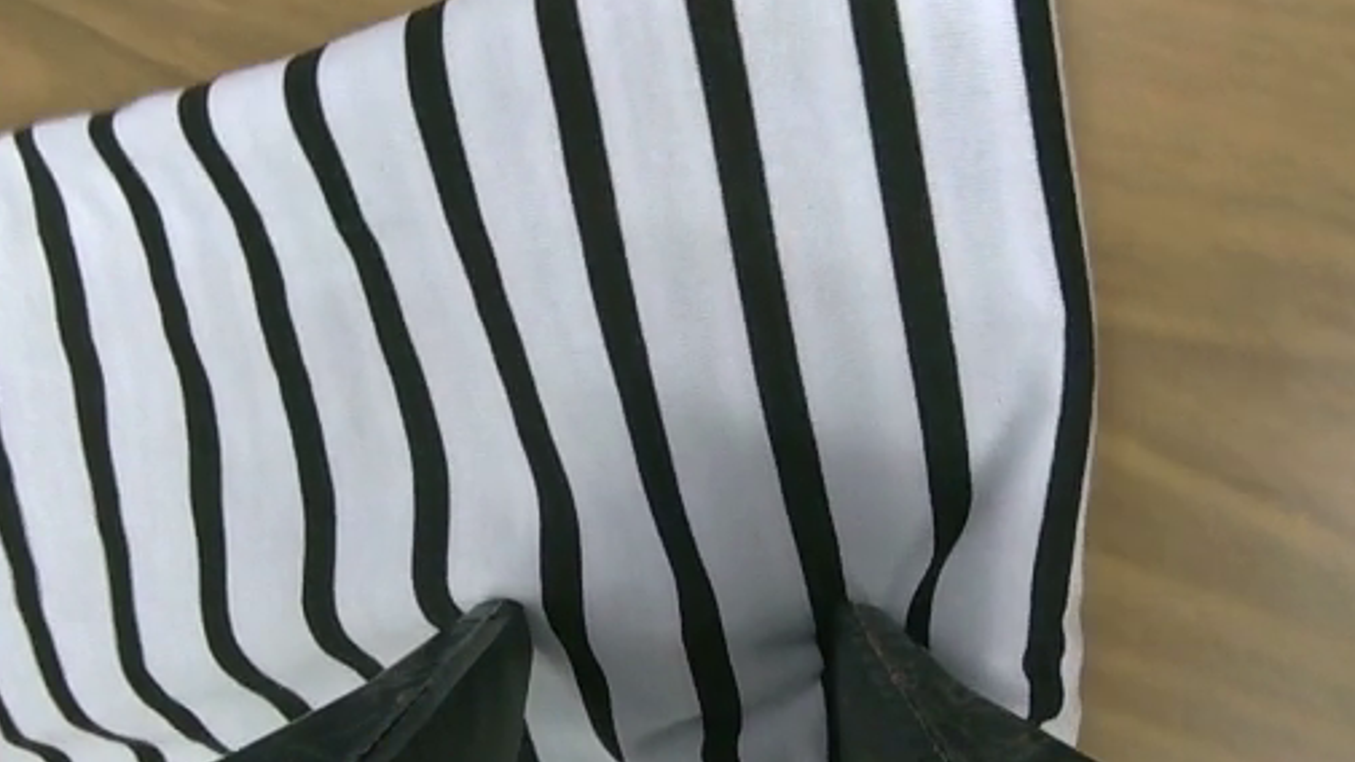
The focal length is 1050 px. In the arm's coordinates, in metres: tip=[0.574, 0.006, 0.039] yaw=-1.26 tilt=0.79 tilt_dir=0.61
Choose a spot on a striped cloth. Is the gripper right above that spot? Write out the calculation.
Striped cloth: pixel (631, 293)
Where the gripper would land: (685, 616)
Error right in the image ~ -0.007 m
Error up in the image ~ 0.045 m
Image right, in the arm's axes = (cos(yaw), sin(yaw)) = (cos(-1.26), sin(-1.26)) = (0.306, -0.952)
Image up, in the arm's axes = (-sin(yaw), cos(yaw)) = (0.952, 0.306)
Move = error right * image right + error up * image up = -0.007 * (0.306, -0.952) + 0.045 * (0.952, 0.306) = (0.041, 0.020) m
New position = tip + move = (0.574, 0.006) + (0.041, 0.020) = (0.615, 0.026) m
Length of the move = sqrt(0.041**2 + 0.020**2) = 0.046 m
Lined up (within 0.02 m)? 0.046 >= 0.02, so no
